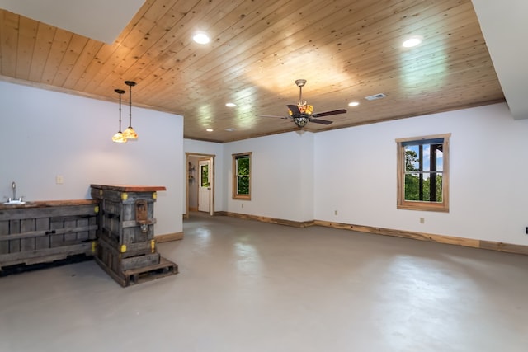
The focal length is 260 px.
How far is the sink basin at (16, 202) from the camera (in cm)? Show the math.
Endpoints: (3, 202), (25, 202)
Physical size ≈ 30.0 cm
Size in pixels = 25 − 3 = 22 px
Distance = focal length × physical size / size in pixels = 260 × 30.0 / 22 = 354.5 cm
